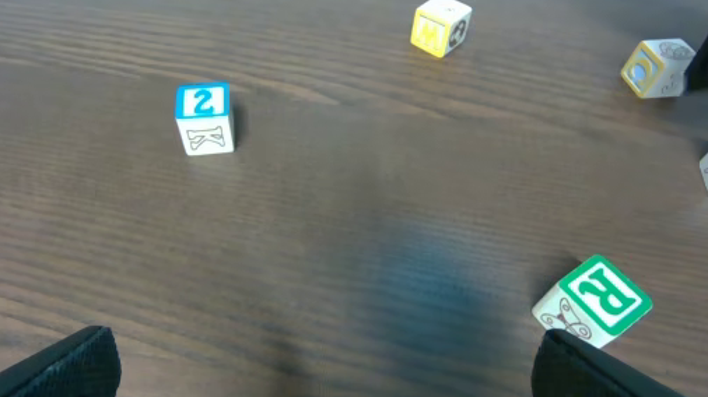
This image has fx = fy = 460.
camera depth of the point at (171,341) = 8.0 inches
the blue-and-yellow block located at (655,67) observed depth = 12.5 inches
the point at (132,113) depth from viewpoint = 11.3 inches
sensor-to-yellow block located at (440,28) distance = 12.9 inches
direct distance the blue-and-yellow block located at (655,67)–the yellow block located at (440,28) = 5.7 inches
